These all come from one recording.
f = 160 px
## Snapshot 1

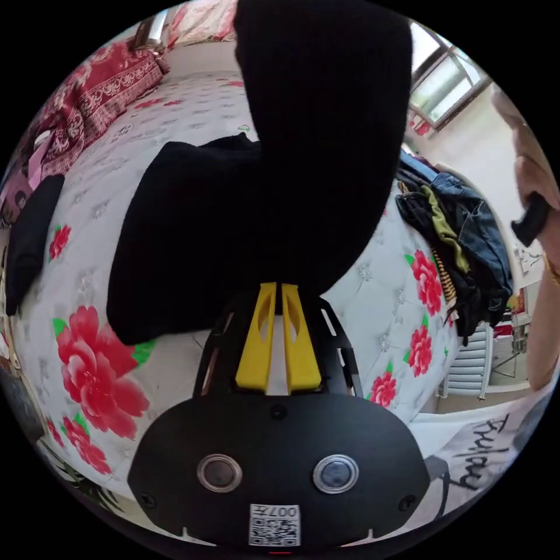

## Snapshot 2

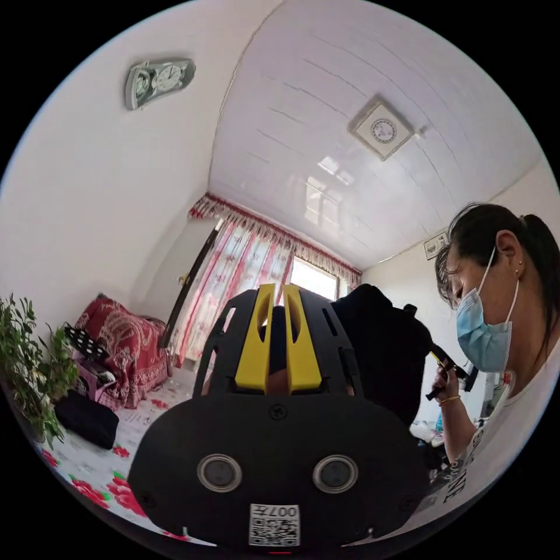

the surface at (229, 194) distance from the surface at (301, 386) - 117 inches
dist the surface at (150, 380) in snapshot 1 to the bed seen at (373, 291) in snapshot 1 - 16 inches
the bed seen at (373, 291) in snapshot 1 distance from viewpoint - 12 inches
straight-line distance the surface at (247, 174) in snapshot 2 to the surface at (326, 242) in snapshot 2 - 74 inches
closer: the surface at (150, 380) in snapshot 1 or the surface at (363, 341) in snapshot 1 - the surface at (150, 380) in snapshot 1
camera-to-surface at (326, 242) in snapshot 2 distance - 121 inches
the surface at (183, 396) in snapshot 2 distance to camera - 50 inches
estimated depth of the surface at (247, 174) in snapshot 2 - 81 inches
